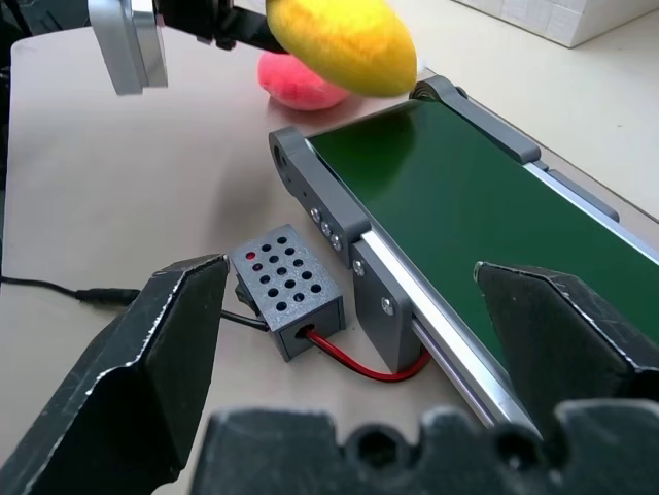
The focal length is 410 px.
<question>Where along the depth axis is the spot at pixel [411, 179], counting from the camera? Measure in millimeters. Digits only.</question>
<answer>210</answer>
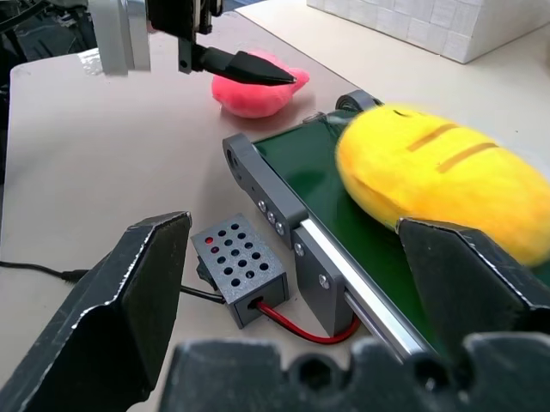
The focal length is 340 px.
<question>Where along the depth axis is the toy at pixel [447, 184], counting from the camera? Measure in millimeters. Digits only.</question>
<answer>158</answer>
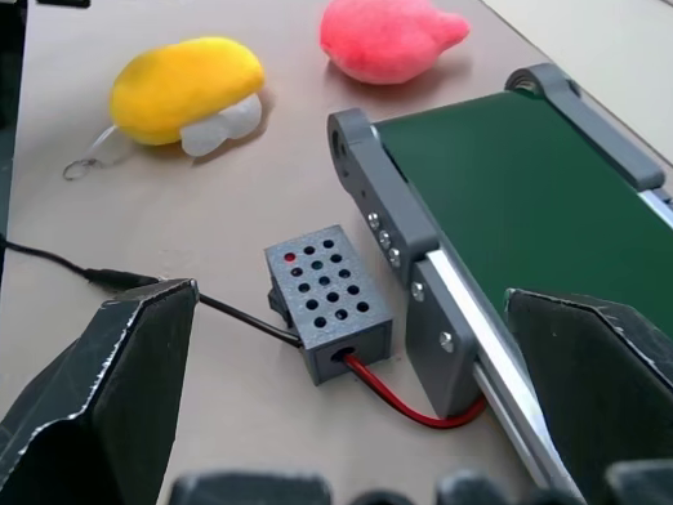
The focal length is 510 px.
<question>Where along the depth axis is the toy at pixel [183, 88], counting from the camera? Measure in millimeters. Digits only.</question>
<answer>315</answer>
